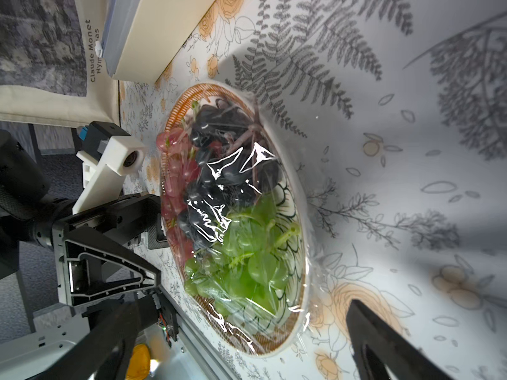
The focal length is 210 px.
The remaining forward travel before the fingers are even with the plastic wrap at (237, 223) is 52 millimeters.
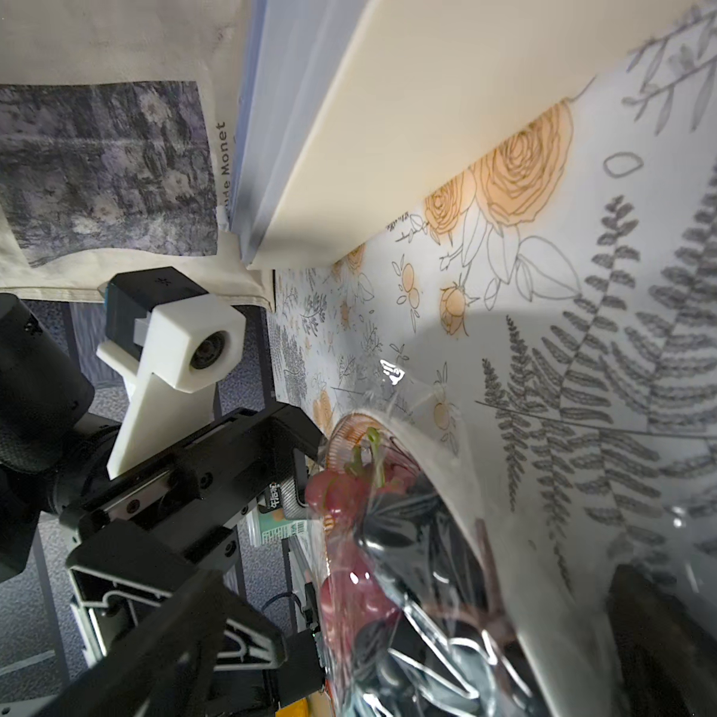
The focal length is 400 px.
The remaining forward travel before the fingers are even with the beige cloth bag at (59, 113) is 315 millimeters.
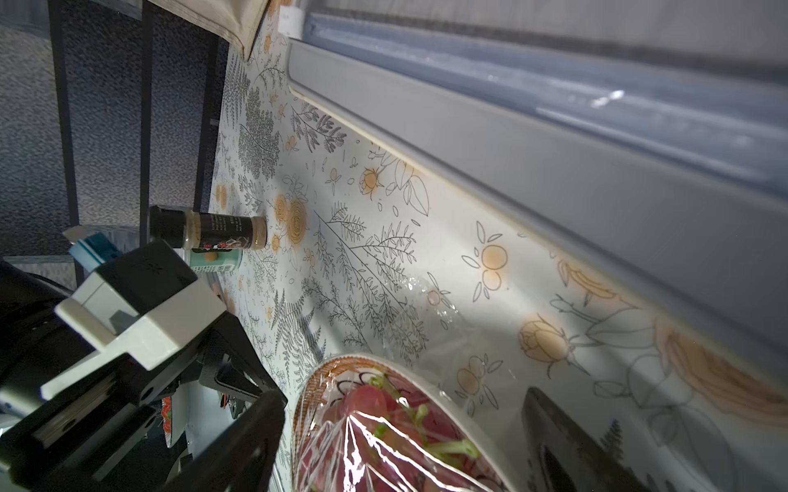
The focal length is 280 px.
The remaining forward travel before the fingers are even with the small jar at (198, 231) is 203 millimeters.
